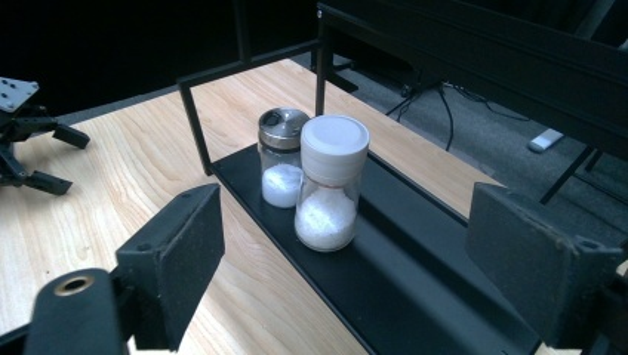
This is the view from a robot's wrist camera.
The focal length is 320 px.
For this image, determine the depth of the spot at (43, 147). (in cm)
45.7
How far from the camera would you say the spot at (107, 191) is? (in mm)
404
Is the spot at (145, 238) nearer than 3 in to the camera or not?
Yes.
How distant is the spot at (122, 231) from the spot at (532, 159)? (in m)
1.713
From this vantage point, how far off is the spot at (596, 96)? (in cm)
22.6
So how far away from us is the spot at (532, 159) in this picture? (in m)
1.519
